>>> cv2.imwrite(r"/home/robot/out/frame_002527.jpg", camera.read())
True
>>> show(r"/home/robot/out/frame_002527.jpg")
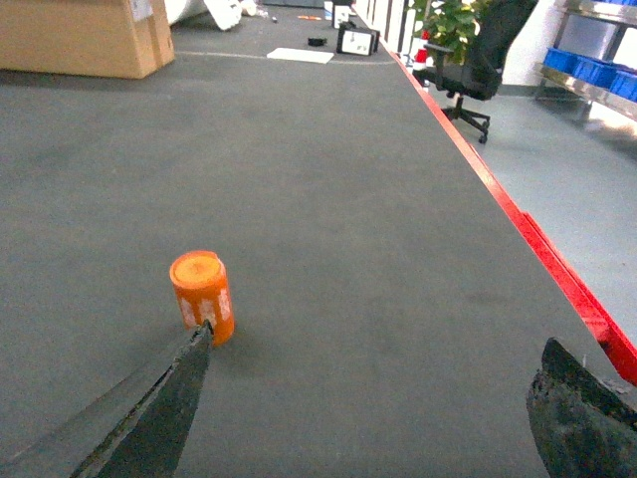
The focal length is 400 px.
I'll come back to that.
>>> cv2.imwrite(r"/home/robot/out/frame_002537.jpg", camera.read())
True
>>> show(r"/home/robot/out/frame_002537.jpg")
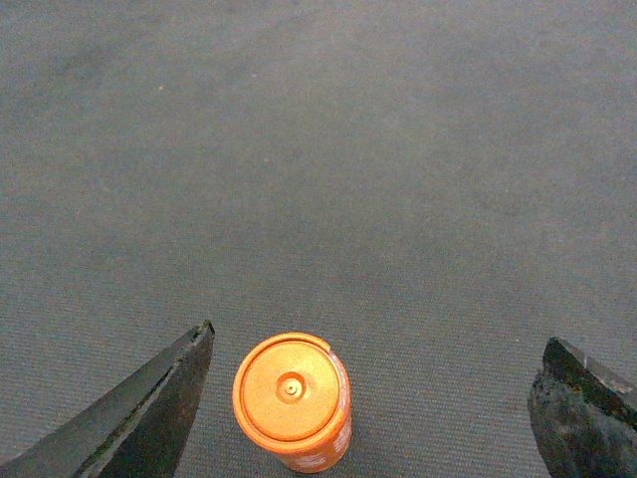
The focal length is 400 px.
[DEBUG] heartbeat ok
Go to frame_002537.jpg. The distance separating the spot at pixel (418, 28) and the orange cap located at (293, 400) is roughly 0.53 m.
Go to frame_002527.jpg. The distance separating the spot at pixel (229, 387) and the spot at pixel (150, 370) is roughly 0.28 m.
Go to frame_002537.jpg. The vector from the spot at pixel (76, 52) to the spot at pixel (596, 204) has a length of 0.63 m.
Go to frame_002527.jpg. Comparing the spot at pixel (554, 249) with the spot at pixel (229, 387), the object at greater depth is the spot at pixel (554, 249).
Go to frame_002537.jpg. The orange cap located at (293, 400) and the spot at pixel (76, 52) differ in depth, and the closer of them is the orange cap located at (293, 400).
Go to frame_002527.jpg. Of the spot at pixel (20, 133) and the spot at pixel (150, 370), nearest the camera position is the spot at pixel (150, 370).
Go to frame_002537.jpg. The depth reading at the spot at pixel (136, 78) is 0.48 m.
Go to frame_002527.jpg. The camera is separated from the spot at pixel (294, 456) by 0.30 m.
